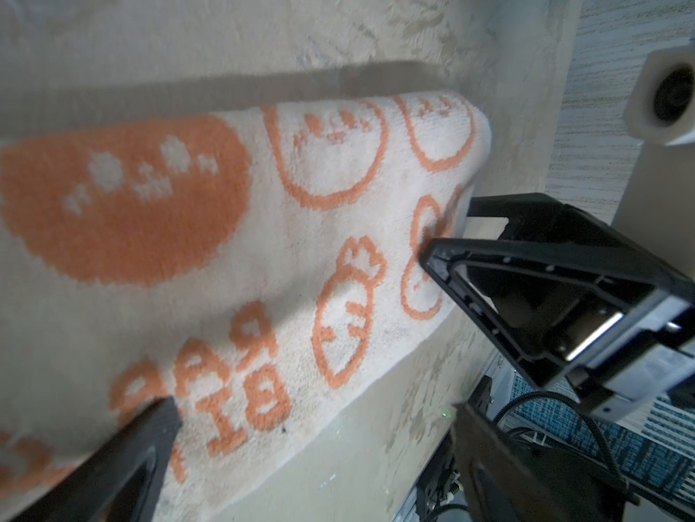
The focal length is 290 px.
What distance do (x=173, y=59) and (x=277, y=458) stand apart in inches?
5.39

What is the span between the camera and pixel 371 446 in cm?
22.3

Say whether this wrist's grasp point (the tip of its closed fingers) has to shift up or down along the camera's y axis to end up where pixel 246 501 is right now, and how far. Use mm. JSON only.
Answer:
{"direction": "down", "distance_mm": 57}

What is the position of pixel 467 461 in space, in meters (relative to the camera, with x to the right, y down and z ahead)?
(0.035, 0.055, 0.093)

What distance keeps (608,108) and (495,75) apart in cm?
33.5

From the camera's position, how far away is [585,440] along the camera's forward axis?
609mm

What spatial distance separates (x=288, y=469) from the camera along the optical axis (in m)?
0.154

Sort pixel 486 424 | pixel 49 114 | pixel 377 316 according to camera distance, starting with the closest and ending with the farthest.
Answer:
pixel 49 114 < pixel 486 424 < pixel 377 316

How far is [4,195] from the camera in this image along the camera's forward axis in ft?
0.165

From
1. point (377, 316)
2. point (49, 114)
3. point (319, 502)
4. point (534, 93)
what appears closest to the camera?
point (49, 114)

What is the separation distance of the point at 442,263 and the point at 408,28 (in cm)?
10.8

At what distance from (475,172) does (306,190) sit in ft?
0.359

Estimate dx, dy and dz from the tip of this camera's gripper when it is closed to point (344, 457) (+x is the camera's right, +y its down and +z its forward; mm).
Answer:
(9, 73, 102)

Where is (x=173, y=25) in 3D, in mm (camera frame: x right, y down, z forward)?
(-46, -59, 71)

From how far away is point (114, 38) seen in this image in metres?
0.062

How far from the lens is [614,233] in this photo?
0.506ft

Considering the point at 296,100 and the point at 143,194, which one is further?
the point at 296,100

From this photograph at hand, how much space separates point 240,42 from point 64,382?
100 mm

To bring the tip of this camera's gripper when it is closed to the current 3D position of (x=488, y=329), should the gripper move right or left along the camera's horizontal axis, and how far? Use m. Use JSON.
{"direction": "right", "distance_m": 0.079}

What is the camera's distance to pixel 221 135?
0.075 meters

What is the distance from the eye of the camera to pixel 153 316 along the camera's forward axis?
0.074m

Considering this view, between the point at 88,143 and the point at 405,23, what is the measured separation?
14.5 centimetres

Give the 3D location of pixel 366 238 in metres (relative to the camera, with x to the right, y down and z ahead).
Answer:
(0.007, -0.009, 0.124)

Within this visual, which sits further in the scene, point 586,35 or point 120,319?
point 586,35

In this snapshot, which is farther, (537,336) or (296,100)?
(537,336)

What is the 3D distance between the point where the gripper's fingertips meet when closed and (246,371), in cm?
2.6

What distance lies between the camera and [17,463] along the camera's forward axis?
6.1 centimetres
